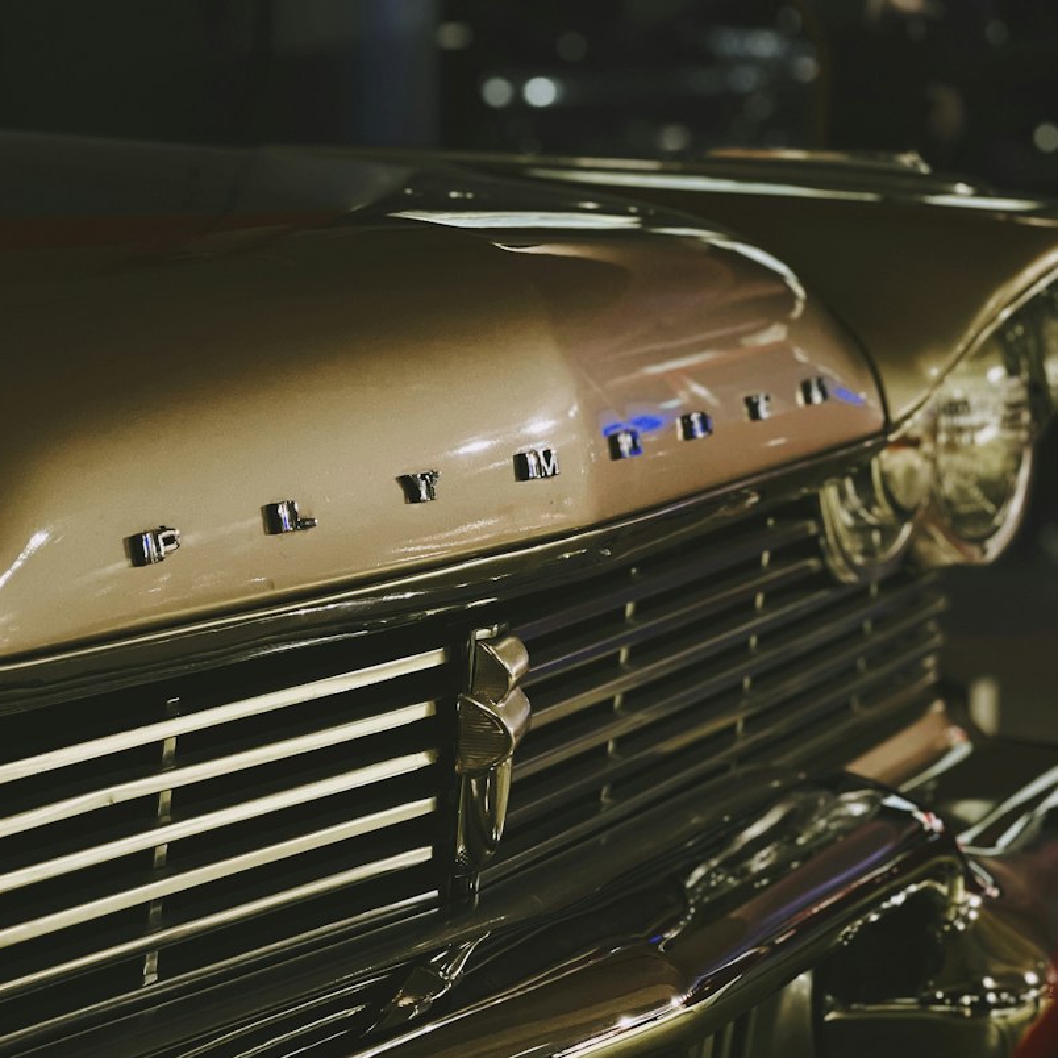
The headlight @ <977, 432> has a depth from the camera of 8.2 feet.
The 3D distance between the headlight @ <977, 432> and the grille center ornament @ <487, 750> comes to 2.3 feet.
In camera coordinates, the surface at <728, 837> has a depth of 7.2 feet.
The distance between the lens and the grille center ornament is 6.5 feet.
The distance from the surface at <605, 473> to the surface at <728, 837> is 1.1 feet.
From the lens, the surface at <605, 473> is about 6.6 feet away.
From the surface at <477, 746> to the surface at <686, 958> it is 0.7 feet.
